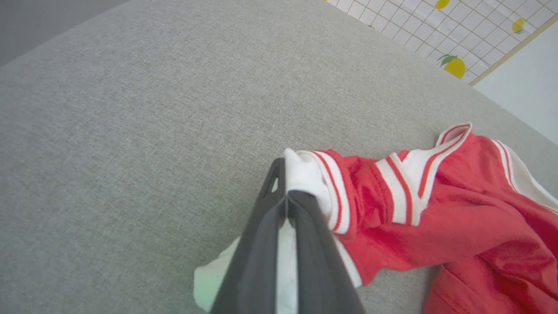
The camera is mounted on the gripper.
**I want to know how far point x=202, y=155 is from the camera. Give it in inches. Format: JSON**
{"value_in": 6.0}

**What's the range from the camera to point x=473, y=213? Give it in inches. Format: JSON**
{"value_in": 5.4}

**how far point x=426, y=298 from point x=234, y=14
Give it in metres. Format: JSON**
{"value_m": 0.328}

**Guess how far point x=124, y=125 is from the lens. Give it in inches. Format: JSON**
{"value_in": 6.0}

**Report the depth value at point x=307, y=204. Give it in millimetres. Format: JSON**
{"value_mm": 79}

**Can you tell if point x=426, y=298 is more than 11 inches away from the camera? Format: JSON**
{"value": false}

